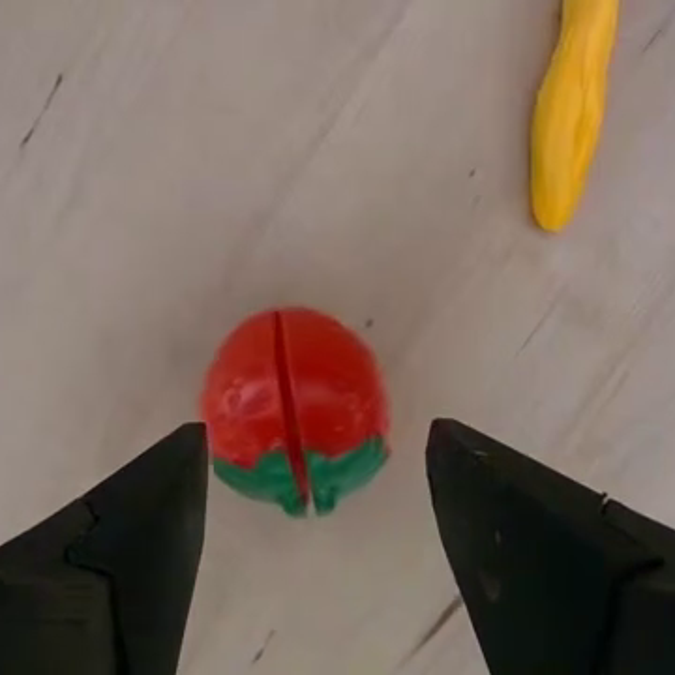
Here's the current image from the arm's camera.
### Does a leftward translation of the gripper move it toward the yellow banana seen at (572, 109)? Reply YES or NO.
NO.

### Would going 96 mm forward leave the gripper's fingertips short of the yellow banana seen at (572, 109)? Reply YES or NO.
NO.

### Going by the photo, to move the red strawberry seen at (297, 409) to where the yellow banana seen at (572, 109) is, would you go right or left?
right

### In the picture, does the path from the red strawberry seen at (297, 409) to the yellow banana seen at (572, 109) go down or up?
up

